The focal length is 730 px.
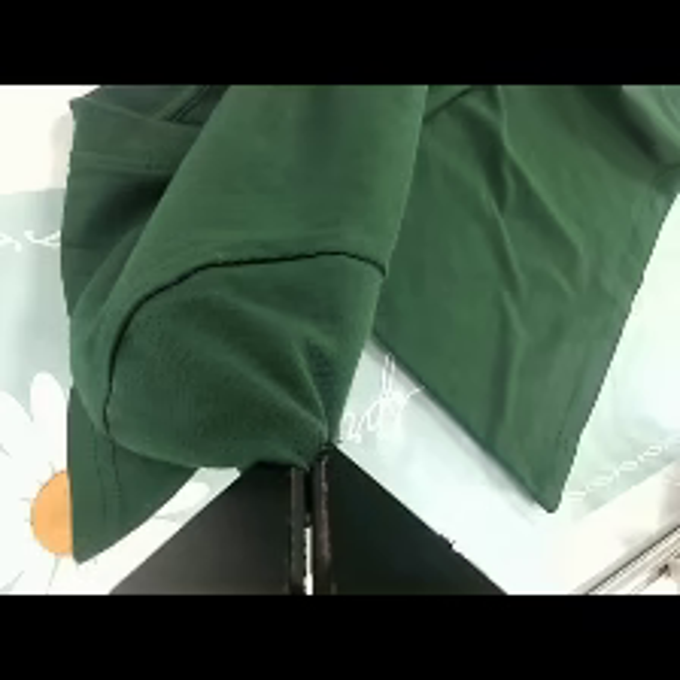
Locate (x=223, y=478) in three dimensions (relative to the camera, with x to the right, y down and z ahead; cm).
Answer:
(-4.4, 5.9, 33.9)

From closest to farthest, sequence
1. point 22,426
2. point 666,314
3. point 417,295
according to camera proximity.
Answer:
point 22,426
point 417,295
point 666,314

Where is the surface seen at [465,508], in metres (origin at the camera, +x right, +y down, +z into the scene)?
(0.090, 0.095, 0.442)

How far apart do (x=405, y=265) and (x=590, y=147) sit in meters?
0.185

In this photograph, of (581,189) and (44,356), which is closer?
(44,356)

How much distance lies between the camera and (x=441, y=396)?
419mm

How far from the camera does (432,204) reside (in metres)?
0.408

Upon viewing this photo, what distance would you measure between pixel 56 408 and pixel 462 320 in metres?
0.233

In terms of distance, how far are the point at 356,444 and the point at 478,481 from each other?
101 millimetres

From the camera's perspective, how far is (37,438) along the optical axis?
0.294m

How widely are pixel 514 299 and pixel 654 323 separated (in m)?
0.184

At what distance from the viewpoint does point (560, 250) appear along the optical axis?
469 mm

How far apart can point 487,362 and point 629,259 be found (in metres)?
0.162

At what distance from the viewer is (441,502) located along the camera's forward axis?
1.409ft

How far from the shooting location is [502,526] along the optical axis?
463 millimetres

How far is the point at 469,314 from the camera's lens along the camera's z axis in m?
0.426

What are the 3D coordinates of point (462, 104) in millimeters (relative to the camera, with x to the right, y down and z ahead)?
(83, -141, 415)

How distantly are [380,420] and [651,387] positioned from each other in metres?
0.271

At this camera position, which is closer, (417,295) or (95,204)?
(95,204)

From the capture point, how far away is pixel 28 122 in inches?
11.45

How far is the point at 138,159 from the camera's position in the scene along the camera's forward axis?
0.293 meters

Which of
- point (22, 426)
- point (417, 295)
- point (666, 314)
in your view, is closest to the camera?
point (22, 426)

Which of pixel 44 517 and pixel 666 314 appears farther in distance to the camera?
pixel 666 314
